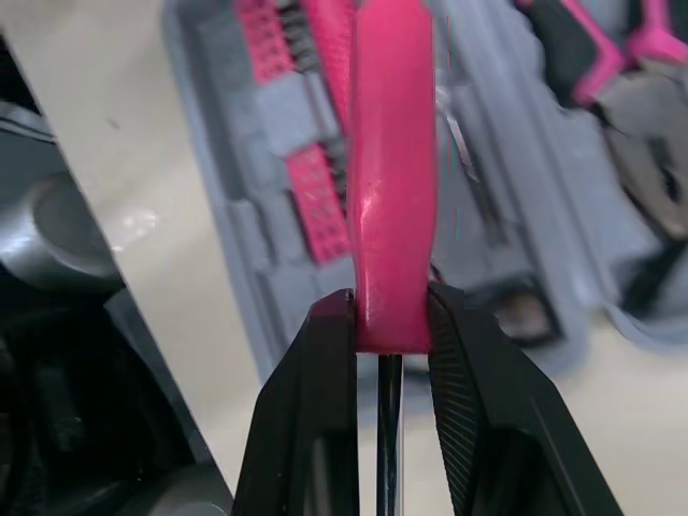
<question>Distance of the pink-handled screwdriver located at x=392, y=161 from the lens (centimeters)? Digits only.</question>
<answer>9.0</answer>
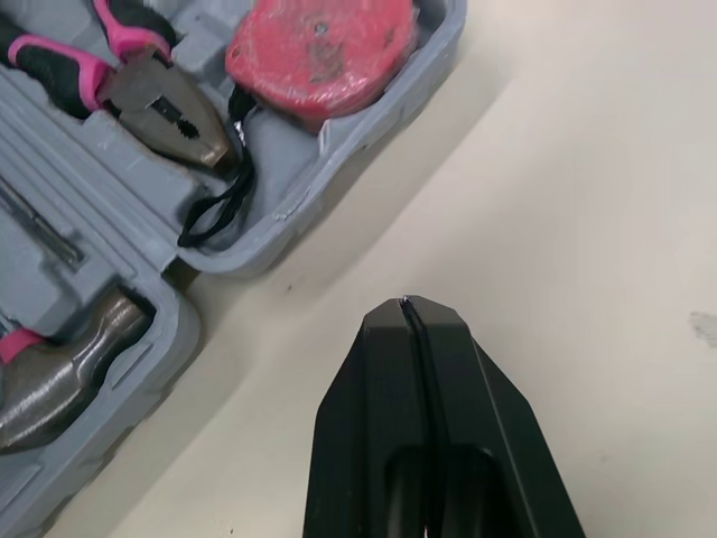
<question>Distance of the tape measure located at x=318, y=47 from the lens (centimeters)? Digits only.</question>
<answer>14.2</answer>
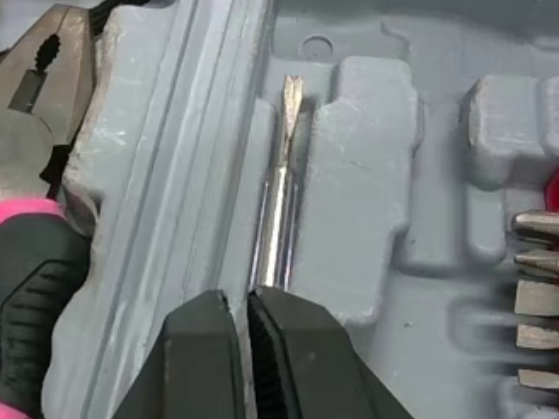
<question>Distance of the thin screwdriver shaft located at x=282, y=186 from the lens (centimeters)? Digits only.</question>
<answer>12.8</answer>
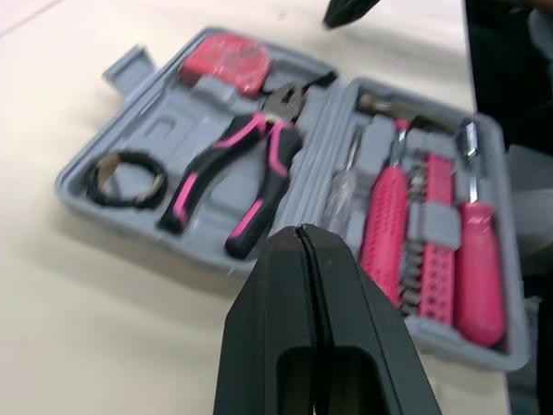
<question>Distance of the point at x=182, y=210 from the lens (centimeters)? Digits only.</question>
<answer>18.1</answer>
